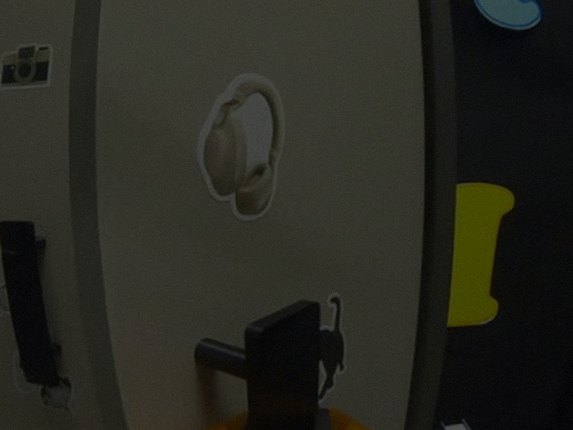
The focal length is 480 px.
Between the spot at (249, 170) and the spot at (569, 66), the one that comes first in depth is the spot at (249, 170).
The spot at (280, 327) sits 4.7 in from the camera.
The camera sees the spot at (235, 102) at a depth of 5.9 in.
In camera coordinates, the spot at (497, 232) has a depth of 28.4 in.
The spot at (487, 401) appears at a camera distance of 30.7 in.
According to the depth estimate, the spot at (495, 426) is 31.1 in from the camera.
